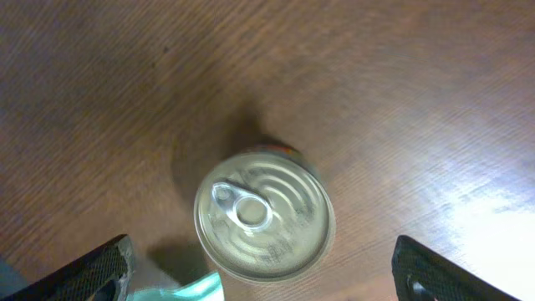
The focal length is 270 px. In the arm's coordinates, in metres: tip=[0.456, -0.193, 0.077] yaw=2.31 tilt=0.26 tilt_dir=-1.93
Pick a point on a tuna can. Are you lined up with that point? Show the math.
Tuna can: at (266, 225)
Spot straight below the gripper: (276, 197)
Error right in the picture ≈ -0.006 m
Error up in the picture ≈ -0.017 m
Picture right, in the arm's axes = (cos(yaw), sin(yaw)) = (cos(2.31), sin(2.31)) = (-0.674, 0.739)
Picture up, in the arm's axes = (-sin(yaw), cos(yaw)) = (-0.739, -0.674)
Move = error right × picture right + error up × picture up = -0.006 × (-0.674, 0.739) + (-0.017) × (-0.739, -0.674) = (0.017, 0.007) m
New position = tip + move = (0.456, -0.193) + (0.017, 0.007) = (0.473, -0.186) m
Distance to move = √(0.017² + 0.007²) = 0.018 m
Lined up (within 0.02 m)? 0.018 < 0.02, so yes
